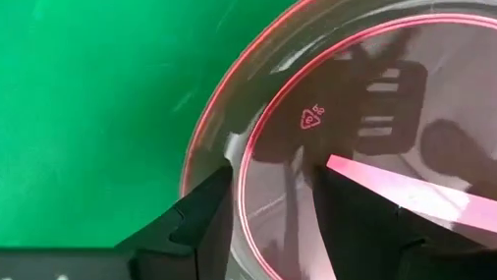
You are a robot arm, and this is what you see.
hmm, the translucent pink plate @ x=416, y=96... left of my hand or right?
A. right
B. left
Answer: A. right
